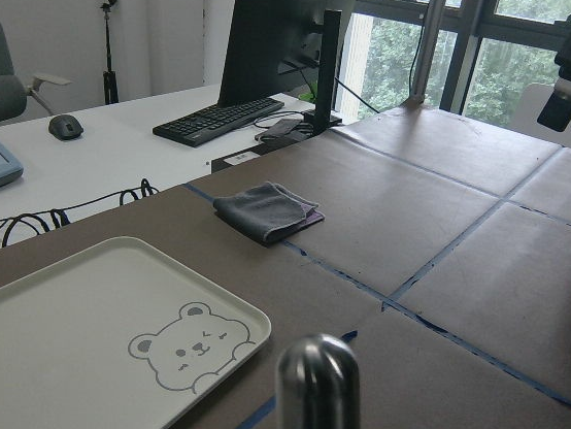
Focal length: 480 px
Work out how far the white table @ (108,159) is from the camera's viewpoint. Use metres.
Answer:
approximately 1.088 m
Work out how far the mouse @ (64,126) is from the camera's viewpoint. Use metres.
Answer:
approximately 1.176 m
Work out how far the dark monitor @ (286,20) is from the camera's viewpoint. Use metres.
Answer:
approximately 1.059 m
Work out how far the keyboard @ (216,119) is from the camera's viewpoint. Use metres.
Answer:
approximately 1.319 m
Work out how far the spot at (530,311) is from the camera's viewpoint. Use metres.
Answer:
approximately 0.583 m
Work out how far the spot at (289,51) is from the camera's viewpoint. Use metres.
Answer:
approximately 1.138 m
